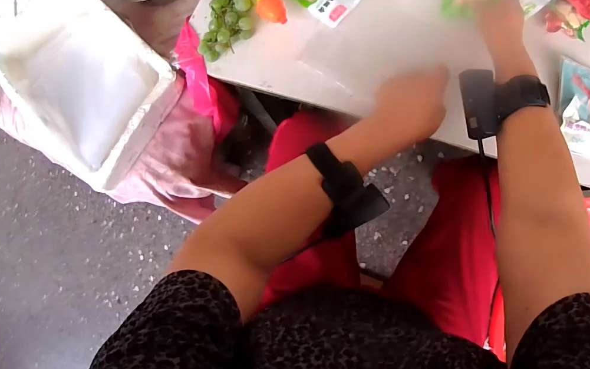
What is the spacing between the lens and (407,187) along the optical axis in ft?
2.844

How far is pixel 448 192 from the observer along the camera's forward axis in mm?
456

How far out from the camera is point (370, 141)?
1.142ft

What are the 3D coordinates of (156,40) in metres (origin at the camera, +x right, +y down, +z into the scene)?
(-0.250, -0.234, 0.554)

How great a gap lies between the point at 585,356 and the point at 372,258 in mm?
717

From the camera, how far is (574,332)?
16.9cm

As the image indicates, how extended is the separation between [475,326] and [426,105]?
28.7 centimetres

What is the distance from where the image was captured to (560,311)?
18.8cm

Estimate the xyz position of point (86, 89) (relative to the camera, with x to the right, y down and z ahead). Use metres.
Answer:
(-0.326, -0.129, 0.469)

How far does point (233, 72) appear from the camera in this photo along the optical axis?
1.512 ft

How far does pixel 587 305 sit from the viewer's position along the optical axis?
0.593 ft

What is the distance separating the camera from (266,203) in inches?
12.18

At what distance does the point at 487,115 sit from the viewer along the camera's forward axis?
0.310m

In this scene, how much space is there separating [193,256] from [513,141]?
1.016ft

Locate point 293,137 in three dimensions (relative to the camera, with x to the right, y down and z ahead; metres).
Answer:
(-0.003, -0.062, 0.484)

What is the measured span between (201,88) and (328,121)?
7.18 inches

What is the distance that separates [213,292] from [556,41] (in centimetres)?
53.0
